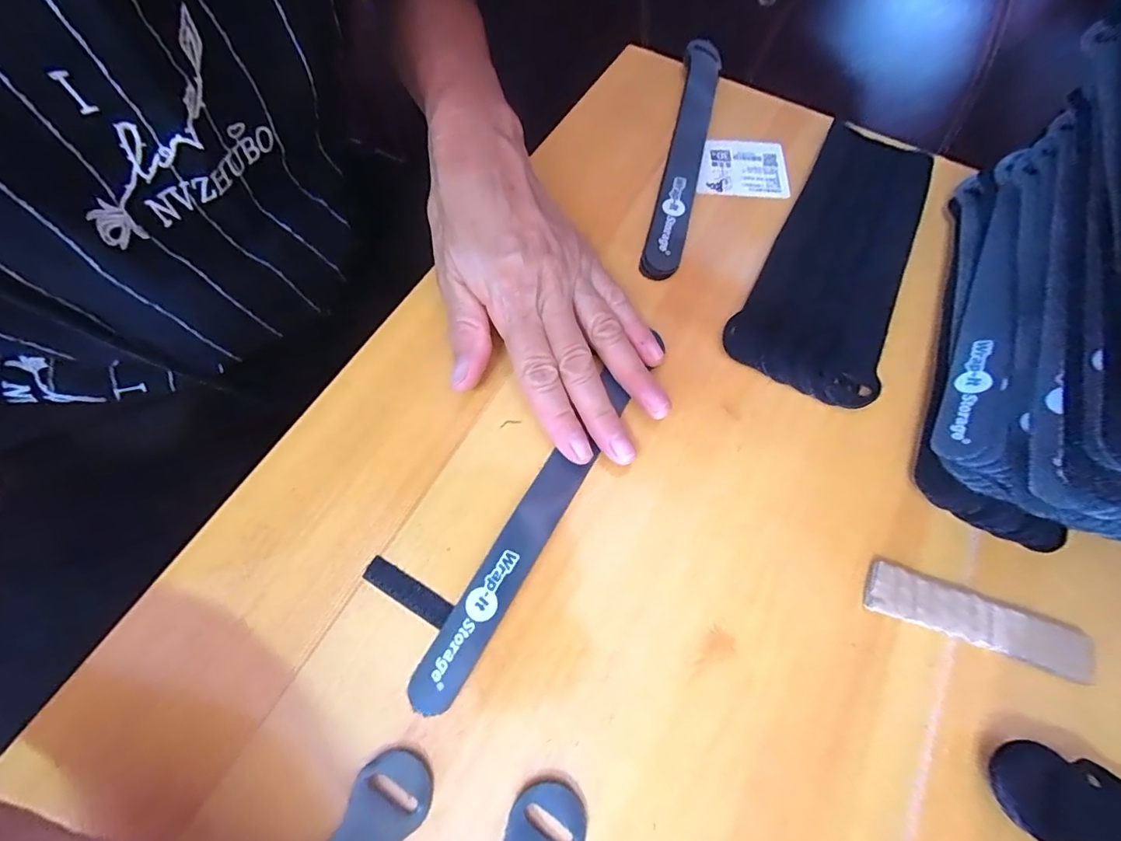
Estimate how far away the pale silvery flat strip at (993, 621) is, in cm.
20.1
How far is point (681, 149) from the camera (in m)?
0.30
